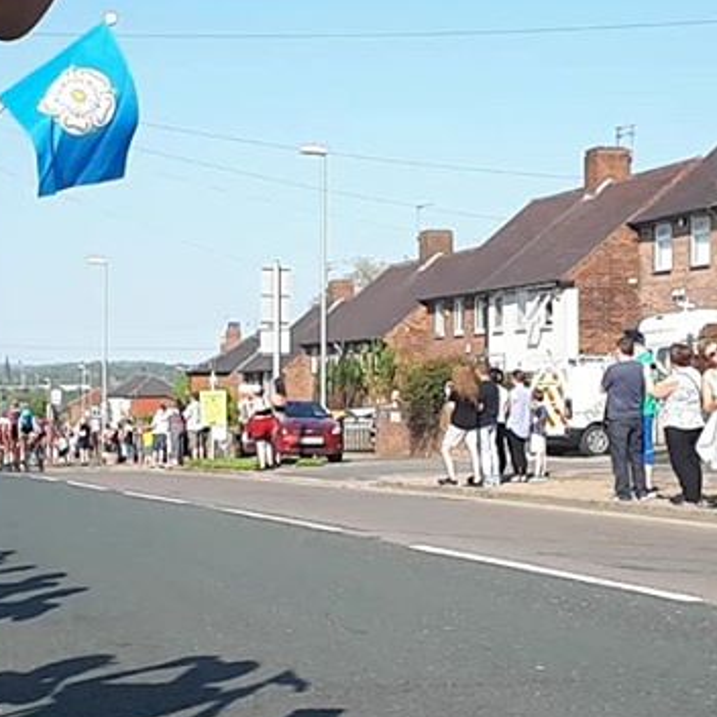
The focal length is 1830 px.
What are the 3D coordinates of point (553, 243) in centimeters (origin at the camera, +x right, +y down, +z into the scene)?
(659, -390, 6201)

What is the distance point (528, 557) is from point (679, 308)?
35275 mm

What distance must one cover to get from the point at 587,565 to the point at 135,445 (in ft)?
159

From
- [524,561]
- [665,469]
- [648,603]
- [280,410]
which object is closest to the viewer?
[648,603]

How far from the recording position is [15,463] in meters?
51.3

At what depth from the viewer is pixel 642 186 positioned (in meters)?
59.8

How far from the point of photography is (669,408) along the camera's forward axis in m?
19.3

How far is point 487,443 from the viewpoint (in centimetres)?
2519

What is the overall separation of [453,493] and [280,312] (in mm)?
17538

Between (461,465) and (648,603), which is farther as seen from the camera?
(461,465)

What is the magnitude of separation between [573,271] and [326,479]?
27744 mm

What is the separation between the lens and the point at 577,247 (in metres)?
59.2

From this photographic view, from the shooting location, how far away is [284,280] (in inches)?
1632

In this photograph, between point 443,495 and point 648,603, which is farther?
point 443,495

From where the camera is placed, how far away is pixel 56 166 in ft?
15.0

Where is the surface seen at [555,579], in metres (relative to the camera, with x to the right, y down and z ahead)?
(1.23, 1.38, 11.47)

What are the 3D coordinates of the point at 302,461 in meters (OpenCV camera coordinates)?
(-1.31, 2.41, 42.74)

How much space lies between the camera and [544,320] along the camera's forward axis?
5976 centimetres

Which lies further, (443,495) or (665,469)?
(665,469)

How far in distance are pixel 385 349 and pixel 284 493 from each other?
3949 cm

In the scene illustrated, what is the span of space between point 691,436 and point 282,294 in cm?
2307

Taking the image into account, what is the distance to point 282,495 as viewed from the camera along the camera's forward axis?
25024 millimetres

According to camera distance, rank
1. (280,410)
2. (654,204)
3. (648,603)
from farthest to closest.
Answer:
(654,204)
(280,410)
(648,603)
